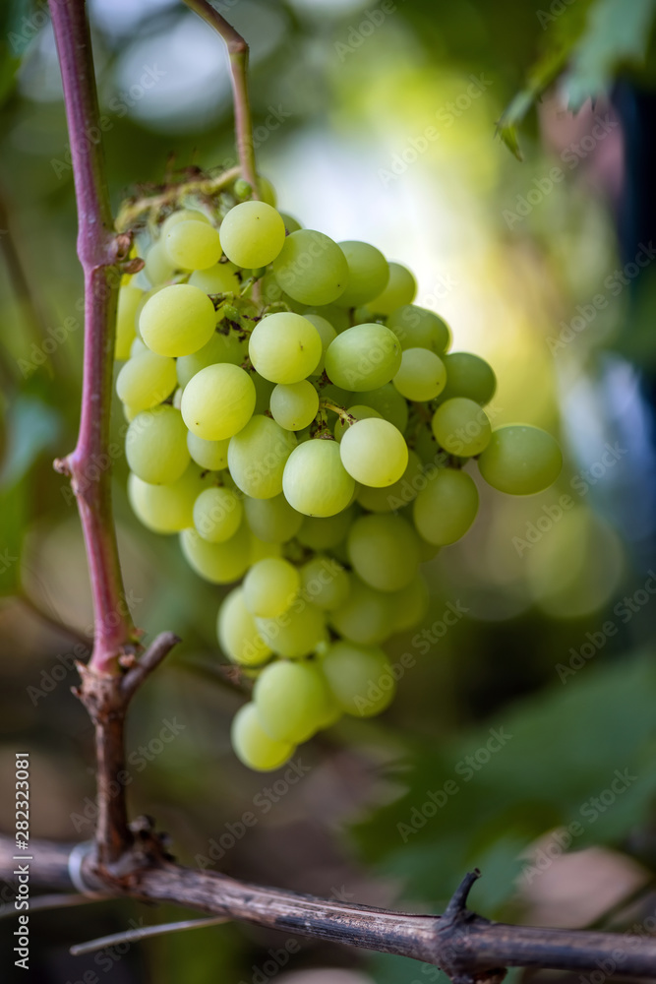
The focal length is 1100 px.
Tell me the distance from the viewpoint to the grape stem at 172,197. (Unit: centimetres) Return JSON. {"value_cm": 28.9}
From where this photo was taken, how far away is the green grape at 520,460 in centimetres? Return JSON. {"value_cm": 27.0}
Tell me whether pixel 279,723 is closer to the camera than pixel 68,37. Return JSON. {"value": false}
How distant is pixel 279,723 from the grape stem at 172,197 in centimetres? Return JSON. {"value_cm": 14.3}
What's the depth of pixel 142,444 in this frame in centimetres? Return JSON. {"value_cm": 27.2}
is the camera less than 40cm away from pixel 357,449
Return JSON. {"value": true}
